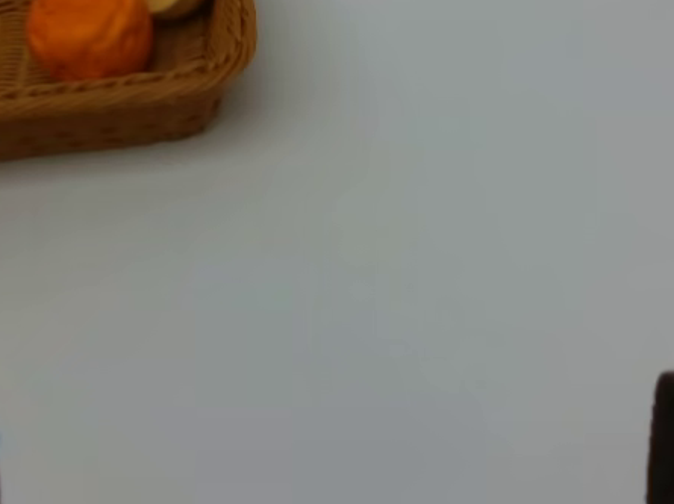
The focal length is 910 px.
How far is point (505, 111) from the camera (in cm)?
54.5
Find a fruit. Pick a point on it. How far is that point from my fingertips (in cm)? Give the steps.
Where the fingertips would meet: at (324, 429), depth ≈ 12.0 cm
Fruit: at (88, 21), depth ≈ 52.9 cm
Forward = object depth - fingertip depth = 52.9 - 12.0 = 40.9 cm
Right of the fingertips ≈ -12.0 cm
Down from the fingertips ≈ -13.1 cm
Total distance = √(forward² + right² + down²) = √(40.9² + (-12.0)² + (-13.1)²) = 44.6 cm
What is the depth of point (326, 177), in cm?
51.8
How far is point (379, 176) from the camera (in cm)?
51.5
